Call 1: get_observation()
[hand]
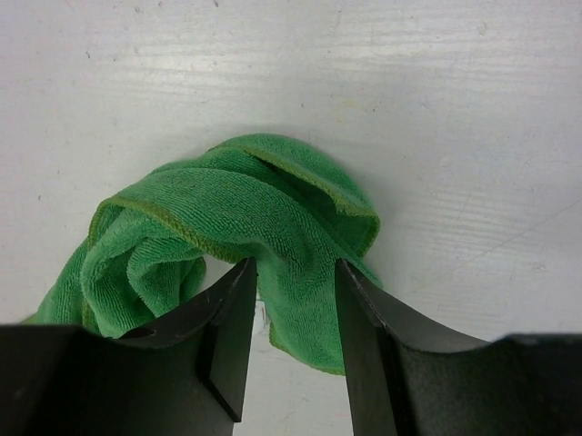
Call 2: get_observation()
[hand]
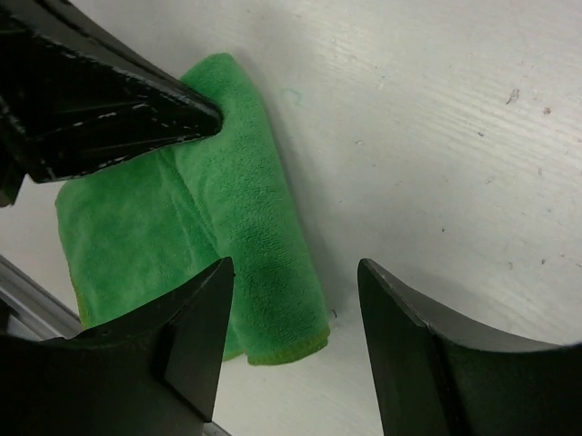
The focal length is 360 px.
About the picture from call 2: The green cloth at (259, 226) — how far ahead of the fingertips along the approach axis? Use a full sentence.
Depth-wise, along the approach, the green cloth at (259, 226) lies in front of the fingers by 3.0 centimeters.
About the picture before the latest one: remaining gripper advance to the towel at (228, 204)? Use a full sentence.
In the gripper's forward direction, the gap from the tips to the towel at (228, 204) measures 1.7 centimeters.
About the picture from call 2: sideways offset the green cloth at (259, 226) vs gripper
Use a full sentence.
The lateral move that lines the hand up with the green cloth at (259, 226) is 1.8 centimeters left.
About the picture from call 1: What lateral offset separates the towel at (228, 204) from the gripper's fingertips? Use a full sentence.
The left/right gap between the gripper fingers and the towel at (228, 204) measures 2.7 centimeters left.
